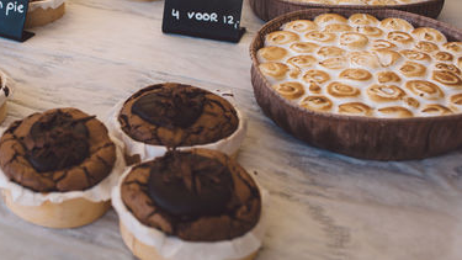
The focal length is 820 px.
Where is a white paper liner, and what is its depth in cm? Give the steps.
Location: (160, 150)
Opposite edges: (113, 136), (245, 133)
Size in the image = √((245 - 113)² + (136 - 133)²) = 132 px
Physical size ≈ 9.7 cm
Distance = focal length · physical size / size in the image = 820 · 9.7 / 132 = 60.3 cm
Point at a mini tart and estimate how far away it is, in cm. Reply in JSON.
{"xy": [56, 168], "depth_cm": 57.1}
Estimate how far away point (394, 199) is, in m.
0.61
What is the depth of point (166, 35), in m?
0.81
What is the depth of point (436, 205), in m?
0.61
